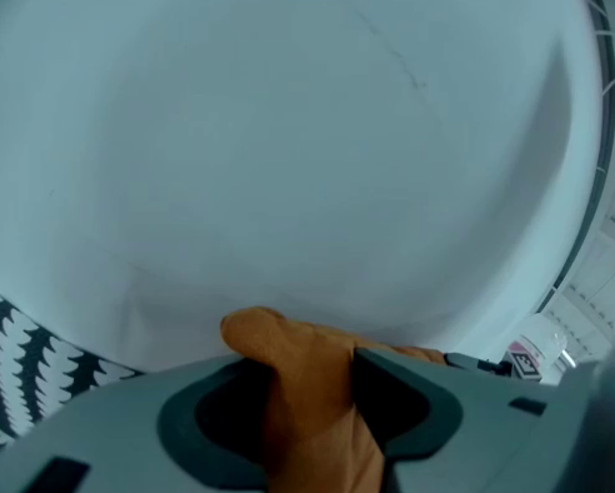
How far away from the viewer does the spot at pixel x=394, y=113 sit?
Options: 18 centimetres | 10 centimetres | 5 centimetres
Answer: 10 centimetres
Is the spot at pixel x=159, y=308 more remote from the camera than the spot at pixel x=409, y=253?
Options: No | Yes
Answer: No
How far away from the viewer does the spot at pixel x=366, y=144 sit?
Options: 10 centimetres | 36 centimetres | 67 centimetres | 19 centimetres
Answer: 10 centimetres
i need the depth for the spot at pixel x=446, y=273
Options: 19 centimetres | 39 centimetres | 10 centimetres
Answer: 19 centimetres
Could you figure out which of the spot at pixel x=381, y=170 and the spot at pixel x=201, y=334 is farther away?
Options: the spot at pixel x=201, y=334 | the spot at pixel x=381, y=170
Answer: the spot at pixel x=201, y=334
